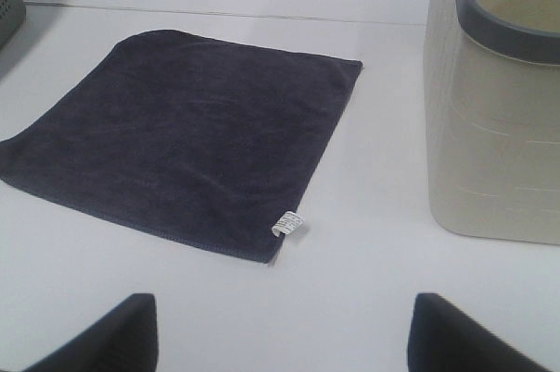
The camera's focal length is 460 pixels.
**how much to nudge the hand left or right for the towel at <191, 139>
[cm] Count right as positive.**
-9.5

